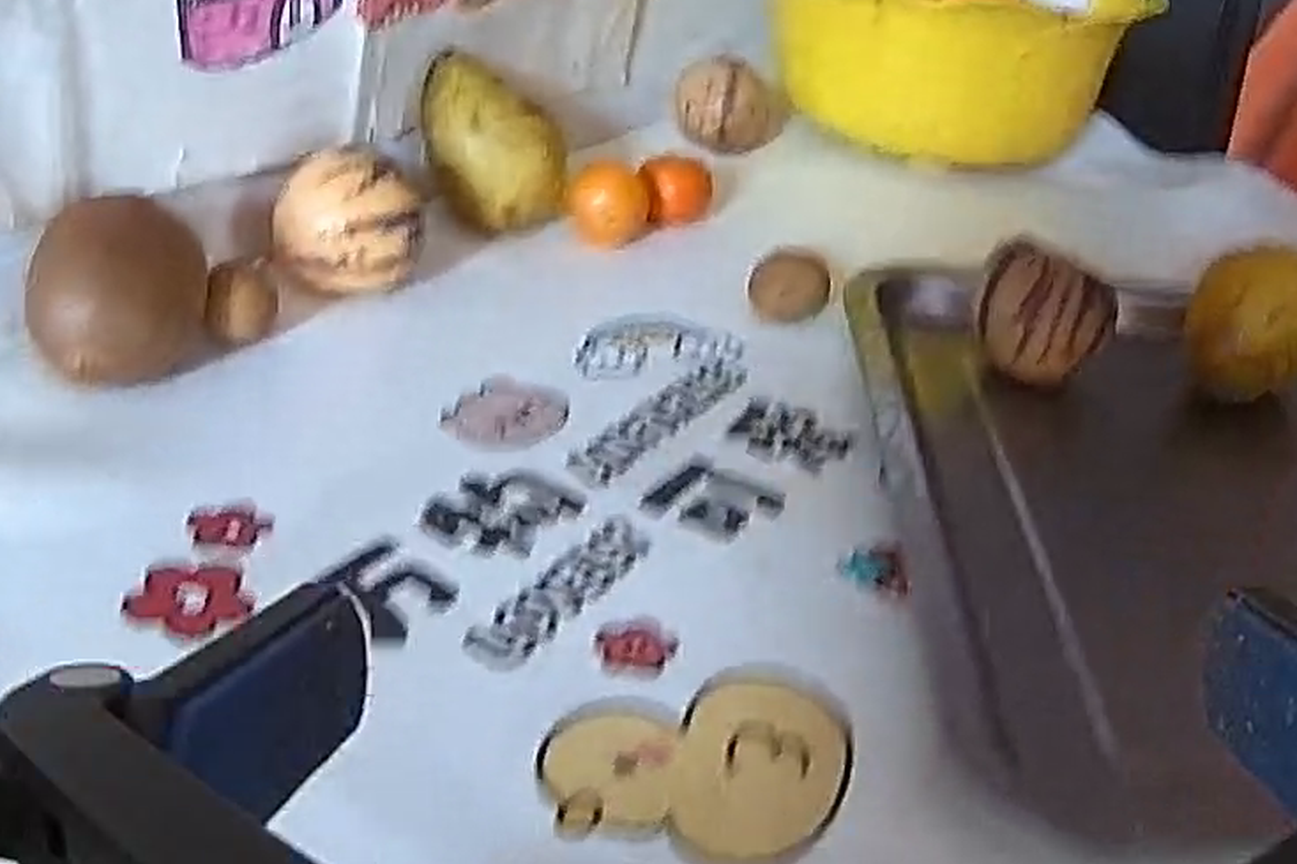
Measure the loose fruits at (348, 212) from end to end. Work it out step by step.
Physical size ≈ 4.9 cm
Opposite edges: (342, 295), (353, 149)
Size in pixels = √((353 − 342)² + (295 − 149)²) = 146 px
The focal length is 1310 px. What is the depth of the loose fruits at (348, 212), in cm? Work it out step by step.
Depth = focal length × physical size ÷ size in pixels = 1310 × 4.9 ÷ 146 = 44.0 cm
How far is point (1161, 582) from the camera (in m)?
0.343
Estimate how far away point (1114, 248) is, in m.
0.591
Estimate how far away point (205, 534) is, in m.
0.299
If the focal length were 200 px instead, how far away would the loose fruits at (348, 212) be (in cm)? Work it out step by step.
Depth = focal length × physical size ÷ size in pixels = 200 × 4.9 ÷ 146 = 6.7 cm
